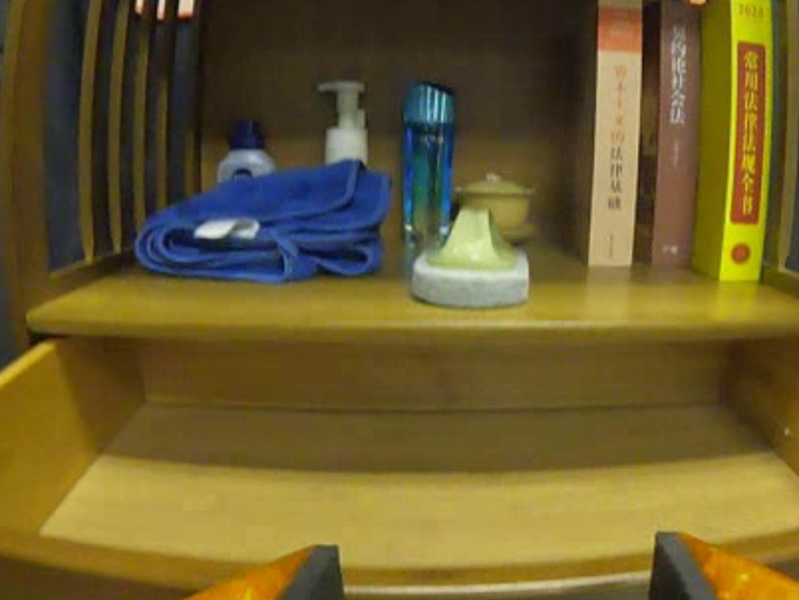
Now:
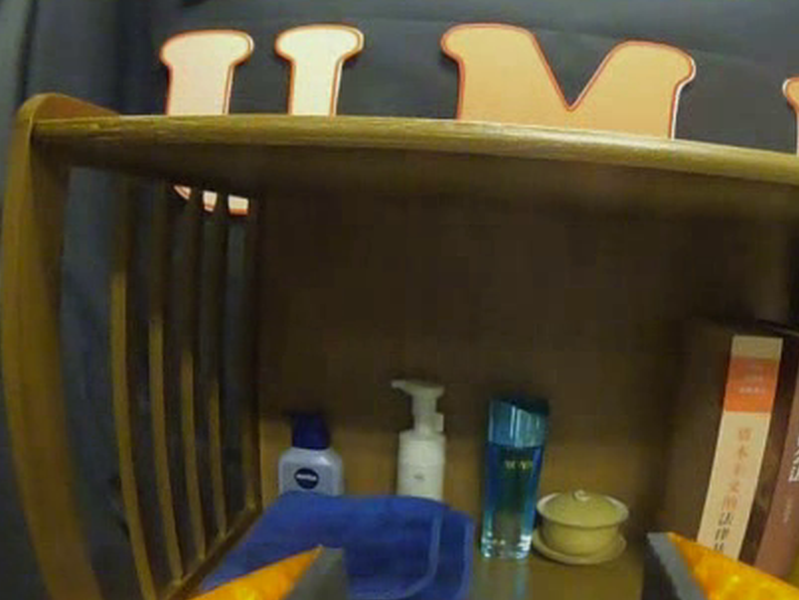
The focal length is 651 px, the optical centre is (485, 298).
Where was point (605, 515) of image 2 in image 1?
[514, 188]
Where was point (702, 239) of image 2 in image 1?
out of view
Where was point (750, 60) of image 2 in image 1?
out of view
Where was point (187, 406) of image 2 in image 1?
[143, 84]
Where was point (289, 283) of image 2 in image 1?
[231, 22]
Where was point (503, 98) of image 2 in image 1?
out of view
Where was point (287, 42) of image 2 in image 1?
out of view
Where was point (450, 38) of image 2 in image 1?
out of view
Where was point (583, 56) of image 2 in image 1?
out of view
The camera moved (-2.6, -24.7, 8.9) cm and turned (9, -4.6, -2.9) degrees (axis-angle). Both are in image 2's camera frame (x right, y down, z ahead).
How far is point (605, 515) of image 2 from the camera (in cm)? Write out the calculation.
Same point in image 1: (514, 188)
Lens distortion: too large to triangulate
Estimated depth ≈ 55.6 cm
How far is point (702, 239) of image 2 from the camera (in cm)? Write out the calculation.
Same point in image 1: out of view, so can't triangulate
Estimated depth ≈ 61.2 cm
